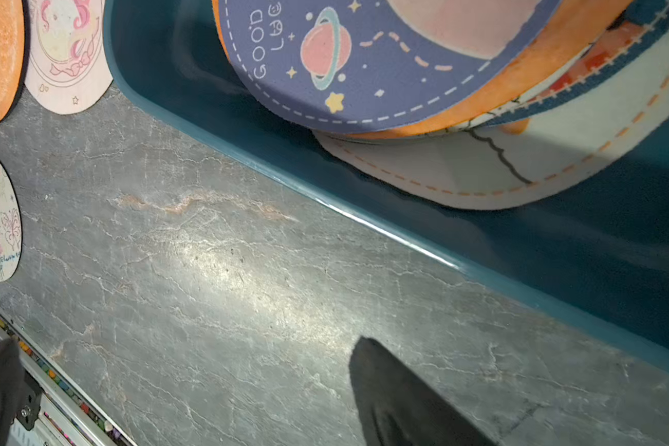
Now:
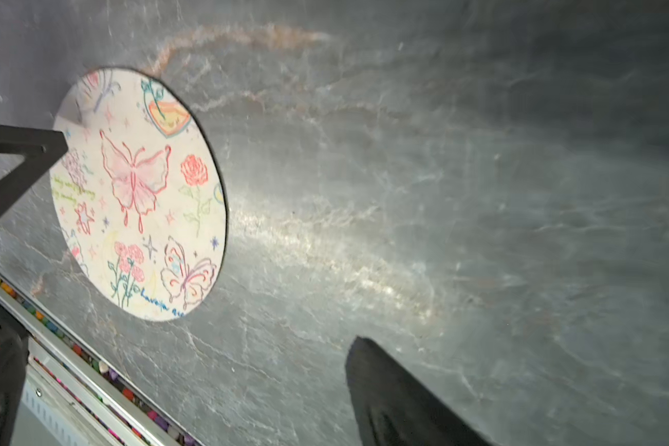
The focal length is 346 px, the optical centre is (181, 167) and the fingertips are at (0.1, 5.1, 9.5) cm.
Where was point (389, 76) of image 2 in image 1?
[333, 252]
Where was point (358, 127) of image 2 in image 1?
[314, 280]
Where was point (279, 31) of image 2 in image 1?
[265, 208]
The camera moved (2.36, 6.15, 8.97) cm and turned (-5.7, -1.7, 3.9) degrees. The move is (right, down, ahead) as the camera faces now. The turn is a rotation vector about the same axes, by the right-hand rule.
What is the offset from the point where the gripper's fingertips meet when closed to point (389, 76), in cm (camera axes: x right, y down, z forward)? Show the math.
Match in image 1: (333, 252)
Lens distortion: small, but non-square pixels can throw off triangulation
Depth ≈ 15.3 cm
Right of the camera ≈ 9.2 cm
Down from the camera ≈ -3.8 cm
Offset = (right, down, depth) - fingertips = (9.2, -3.8, 15.3) - (0.1, 5.1, 9.5) = (9.1, -8.9, 5.8) cm
If I closed now, would that point be between the fingertips? no
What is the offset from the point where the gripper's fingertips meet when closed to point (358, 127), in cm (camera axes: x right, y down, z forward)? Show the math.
Match in image 1: (314, 280)
Lens distortion: small, but non-square pixels can throw off triangulation
Depth ≈ 16.4 cm
Right of the camera = (x - centre x) * depth / focal length = (358 - 181) * 16.4 / 346 = 8.4 cm
Down from the camera = (y - centre y) * depth / focal length = (127 - 167) * 16.4 / 346 = -1.9 cm
Offset = (right, down, depth) - fingertips = (8.4, -1.9, 16.4) - (0.1, 5.1, 9.5) = (8.3, -7.0, 6.9) cm
If I closed now, would that point be between the fingertips? no
